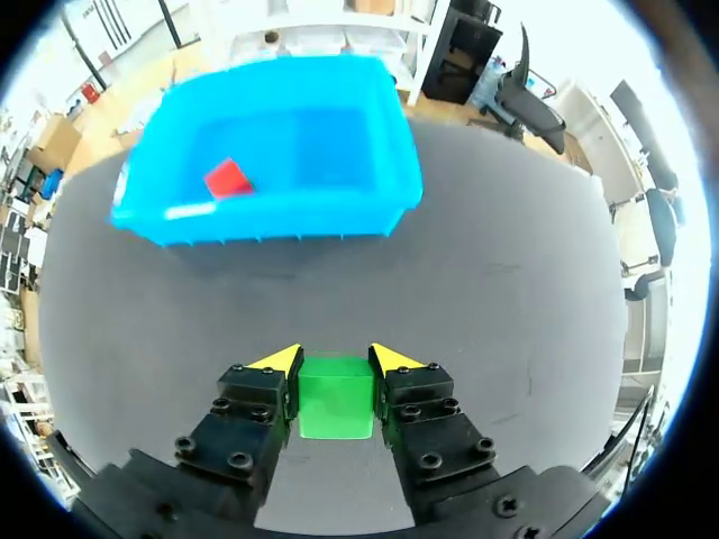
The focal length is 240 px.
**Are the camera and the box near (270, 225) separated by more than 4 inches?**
Yes.

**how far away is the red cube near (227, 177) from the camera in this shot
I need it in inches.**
6.5 inches.

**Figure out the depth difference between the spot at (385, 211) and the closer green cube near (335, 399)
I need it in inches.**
2.5 inches.

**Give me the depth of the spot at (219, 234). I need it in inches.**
6.4 inches.

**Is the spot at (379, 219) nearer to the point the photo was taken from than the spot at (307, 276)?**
Yes.

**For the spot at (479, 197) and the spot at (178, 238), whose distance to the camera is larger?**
The spot at (479, 197).

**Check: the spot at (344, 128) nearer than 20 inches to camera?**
Yes.

